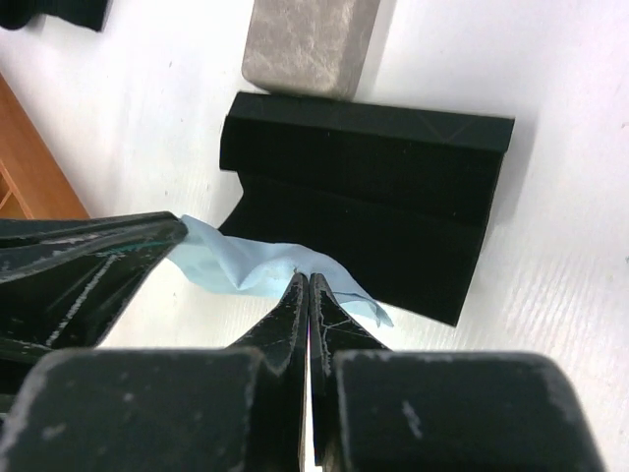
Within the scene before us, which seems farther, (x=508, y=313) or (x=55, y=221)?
(x=508, y=313)

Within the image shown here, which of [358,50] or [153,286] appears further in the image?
[153,286]

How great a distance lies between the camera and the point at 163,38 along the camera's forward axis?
0.978 feet

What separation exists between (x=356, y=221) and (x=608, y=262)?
0.127 metres

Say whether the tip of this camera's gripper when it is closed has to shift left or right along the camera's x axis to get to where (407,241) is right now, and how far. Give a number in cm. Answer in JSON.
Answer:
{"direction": "right", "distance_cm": 5.4}

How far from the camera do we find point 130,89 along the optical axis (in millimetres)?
315

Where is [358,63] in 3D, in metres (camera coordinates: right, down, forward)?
(0.025, -0.101, 0.222)

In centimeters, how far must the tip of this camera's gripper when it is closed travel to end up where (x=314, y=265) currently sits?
1.0

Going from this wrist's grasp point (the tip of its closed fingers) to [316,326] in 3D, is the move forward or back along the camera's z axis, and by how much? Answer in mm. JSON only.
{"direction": "back", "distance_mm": 58}

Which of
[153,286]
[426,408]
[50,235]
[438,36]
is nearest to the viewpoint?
[426,408]

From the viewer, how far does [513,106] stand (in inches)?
7.78

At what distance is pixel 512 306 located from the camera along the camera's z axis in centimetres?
20.2

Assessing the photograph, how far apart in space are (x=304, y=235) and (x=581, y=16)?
7.13 inches

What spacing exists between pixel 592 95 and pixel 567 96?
1.0cm

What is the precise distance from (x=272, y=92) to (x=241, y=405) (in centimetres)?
22.4

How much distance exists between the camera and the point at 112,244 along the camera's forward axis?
175 mm

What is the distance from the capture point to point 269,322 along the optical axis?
96mm

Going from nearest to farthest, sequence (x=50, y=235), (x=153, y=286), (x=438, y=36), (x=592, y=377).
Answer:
(x=50, y=235), (x=592, y=377), (x=438, y=36), (x=153, y=286)

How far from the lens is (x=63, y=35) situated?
348 millimetres

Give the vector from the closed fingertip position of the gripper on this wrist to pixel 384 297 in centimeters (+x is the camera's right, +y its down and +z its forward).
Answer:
(3.9, 1.5, 5.6)

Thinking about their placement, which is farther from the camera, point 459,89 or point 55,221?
point 459,89

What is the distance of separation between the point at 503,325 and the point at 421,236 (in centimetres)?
6.4

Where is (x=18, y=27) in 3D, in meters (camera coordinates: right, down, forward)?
(-0.274, -0.194, 0.352)

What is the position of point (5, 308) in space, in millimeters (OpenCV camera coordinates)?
(-128, 29, 157)

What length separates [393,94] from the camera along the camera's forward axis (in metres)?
0.224

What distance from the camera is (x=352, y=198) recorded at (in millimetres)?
228

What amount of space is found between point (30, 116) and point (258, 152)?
0.288 meters
